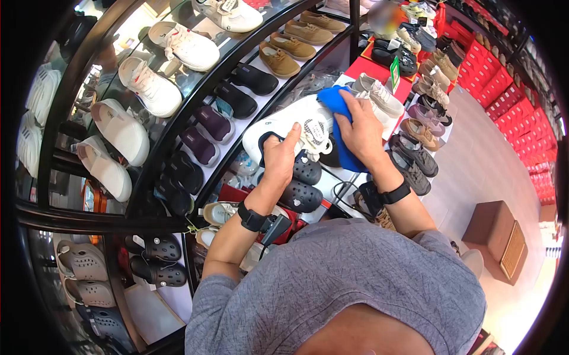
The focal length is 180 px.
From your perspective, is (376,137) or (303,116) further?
(303,116)

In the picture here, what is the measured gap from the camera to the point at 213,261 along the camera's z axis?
0.971 feet

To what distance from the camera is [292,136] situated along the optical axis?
0.318m

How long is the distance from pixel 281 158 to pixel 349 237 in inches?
6.53

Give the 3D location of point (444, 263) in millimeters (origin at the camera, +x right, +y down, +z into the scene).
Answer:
(187, 101, 147)

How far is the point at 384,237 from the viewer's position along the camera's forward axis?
22.0 centimetres

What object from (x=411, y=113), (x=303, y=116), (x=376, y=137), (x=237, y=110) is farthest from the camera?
(x=411, y=113)

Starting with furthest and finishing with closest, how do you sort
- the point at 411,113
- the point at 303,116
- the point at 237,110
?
the point at 411,113 → the point at 237,110 → the point at 303,116

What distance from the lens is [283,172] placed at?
0.310 metres

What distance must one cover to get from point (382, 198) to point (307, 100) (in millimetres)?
241

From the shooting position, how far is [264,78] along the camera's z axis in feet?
1.874

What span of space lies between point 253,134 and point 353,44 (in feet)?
2.855

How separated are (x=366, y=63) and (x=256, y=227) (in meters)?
1.194

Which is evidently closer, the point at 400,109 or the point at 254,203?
the point at 254,203

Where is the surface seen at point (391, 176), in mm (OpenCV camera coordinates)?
(181, -10, 297)

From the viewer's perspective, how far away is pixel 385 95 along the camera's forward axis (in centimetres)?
57.1

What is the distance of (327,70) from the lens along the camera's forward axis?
0.947 metres

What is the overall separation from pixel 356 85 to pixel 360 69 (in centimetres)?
52.8

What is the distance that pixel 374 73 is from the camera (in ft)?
3.058

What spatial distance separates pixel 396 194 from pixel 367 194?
0.066 meters

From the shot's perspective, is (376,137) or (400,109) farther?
(400,109)

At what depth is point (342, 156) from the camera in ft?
1.243

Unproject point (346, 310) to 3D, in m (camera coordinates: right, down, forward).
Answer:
(0.057, 0.135, 0.151)
